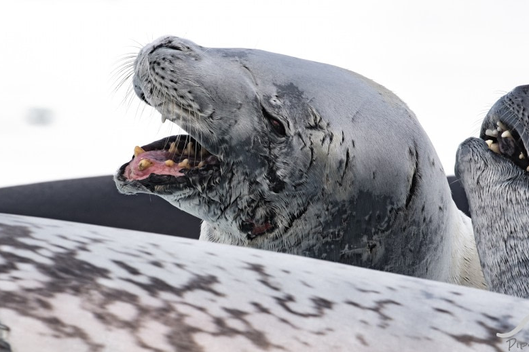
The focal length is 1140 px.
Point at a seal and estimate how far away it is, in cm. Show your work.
Location: (297, 161)
Edges: (134, 87), (473, 239)
Size in the image = √((473 − 134)² + (239 − 87)²) = 372 px
Actual size ≈ 48.0 cm
Distance from the camera = focal length × actual size / size in the image = 1140 × 48.0 / 372 = 147.1 cm
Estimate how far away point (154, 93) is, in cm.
148.5
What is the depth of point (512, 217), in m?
1.495
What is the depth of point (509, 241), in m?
1.480
